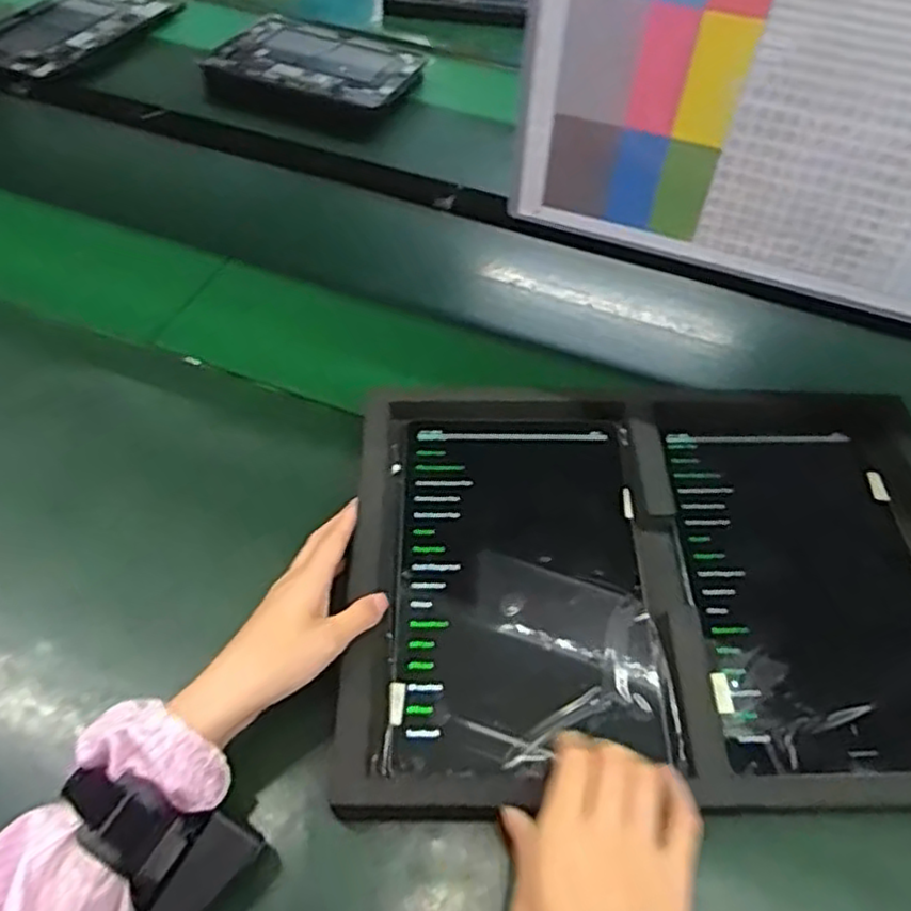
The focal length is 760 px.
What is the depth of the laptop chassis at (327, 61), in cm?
101.1
